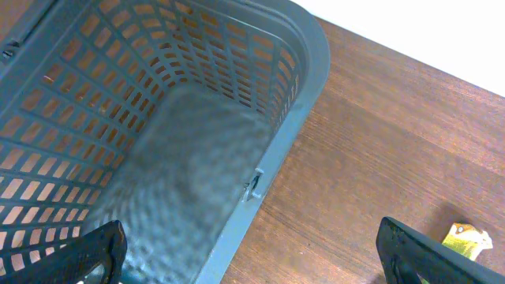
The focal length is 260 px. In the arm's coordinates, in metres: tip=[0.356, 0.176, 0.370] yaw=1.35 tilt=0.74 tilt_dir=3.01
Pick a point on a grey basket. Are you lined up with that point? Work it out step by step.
Grey basket: at (158, 118)
Going straight down, the gripper lands at: (269, 219)
Gap right in the picture ~ -0.213 m
Gap up in the picture ~ 0.186 m
Picture right, in the arm's axes = (cos(yaw), sin(yaw)) = (cos(1.35), sin(1.35)) = (0.219, 0.976)
Picture up, in the arm's axes = (-sin(yaw), cos(yaw)) = (-0.976, 0.219)
Move = gap right * picture right + gap up * picture up = -0.213 * (0.219, 0.976) + 0.186 * (-0.976, 0.219) = (-0.228, -0.167) m
New position = tip + move = (0.356, 0.176) + (-0.228, -0.167) = (0.128, 0.009) m
Length of the move = sqrt((-0.228)**2 + (-0.167)**2) = 0.283 m
Lined up (within 0.02 m)? 0.283 >= 0.02, so no
